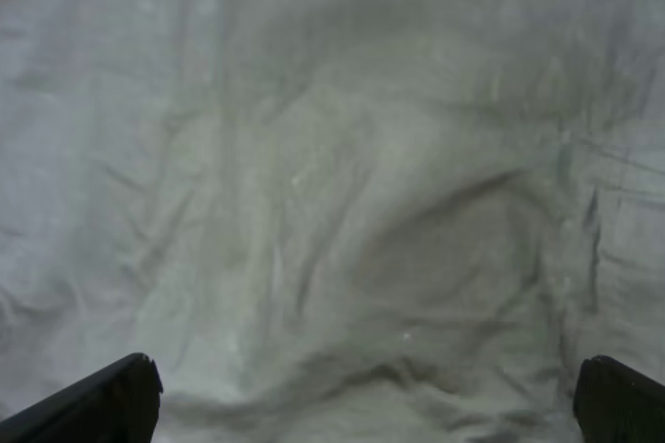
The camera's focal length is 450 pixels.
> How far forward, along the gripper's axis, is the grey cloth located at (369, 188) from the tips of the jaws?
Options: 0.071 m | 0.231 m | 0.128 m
0.128 m
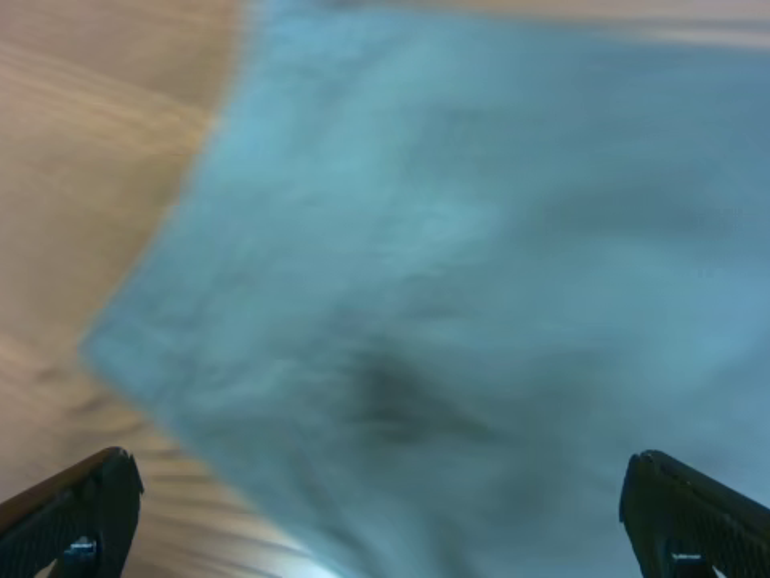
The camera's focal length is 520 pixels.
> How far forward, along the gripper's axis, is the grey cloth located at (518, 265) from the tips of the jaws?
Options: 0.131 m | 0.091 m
0.131 m
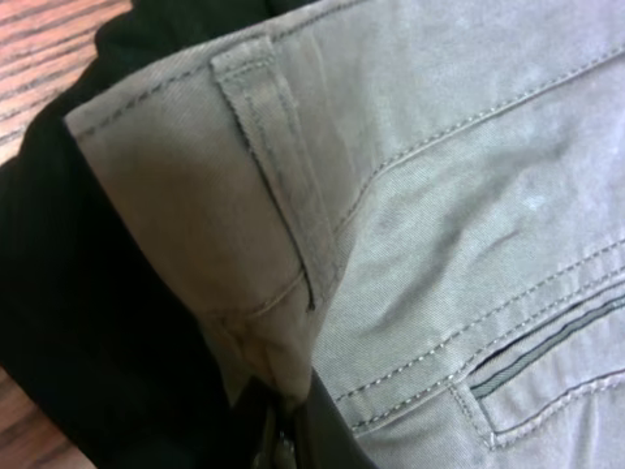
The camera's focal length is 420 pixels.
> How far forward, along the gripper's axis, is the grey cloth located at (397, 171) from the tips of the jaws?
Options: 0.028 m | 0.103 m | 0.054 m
0.028 m
